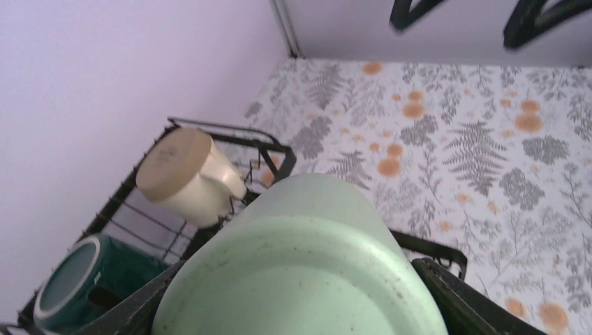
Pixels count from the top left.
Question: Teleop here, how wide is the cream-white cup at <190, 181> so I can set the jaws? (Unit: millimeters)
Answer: About 81 millimeters across.

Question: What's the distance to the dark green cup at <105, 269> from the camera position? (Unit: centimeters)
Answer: Around 25.1 centimeters.

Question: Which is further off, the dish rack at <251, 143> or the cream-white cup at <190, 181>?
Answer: The dish rack is the farther one.

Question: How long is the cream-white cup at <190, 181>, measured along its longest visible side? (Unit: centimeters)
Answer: It's about 11.3 centimeters long.

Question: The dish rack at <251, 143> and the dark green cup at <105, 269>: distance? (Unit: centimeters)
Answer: Around 18.8 centimeters.

